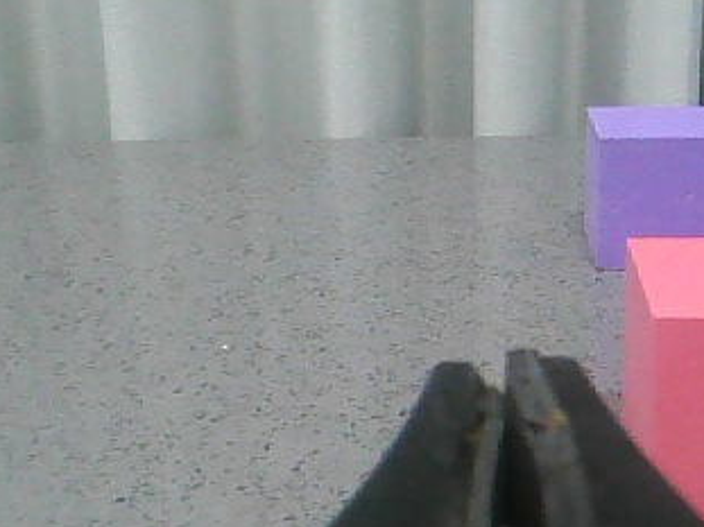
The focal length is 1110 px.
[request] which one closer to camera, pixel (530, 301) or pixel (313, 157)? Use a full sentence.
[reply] In this photo, of pixel (530, 301) and pixel (313, 157), the one closer to the camera is pixel (530, 301).
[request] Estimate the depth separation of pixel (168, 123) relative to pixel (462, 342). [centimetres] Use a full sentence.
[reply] Relative to the camera, pixel (168, 123) is deeper than pixel (462, 342) by 31.9 cm.
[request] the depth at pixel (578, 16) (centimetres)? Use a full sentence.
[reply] Pixel (578, 16) sits 70.1 cm from the camera.
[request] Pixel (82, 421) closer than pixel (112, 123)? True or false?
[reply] True.
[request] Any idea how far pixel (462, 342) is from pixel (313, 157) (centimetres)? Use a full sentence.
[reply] Going straight from pixel (462, 342) to pixel (313, 157) covers 29.0 cm.
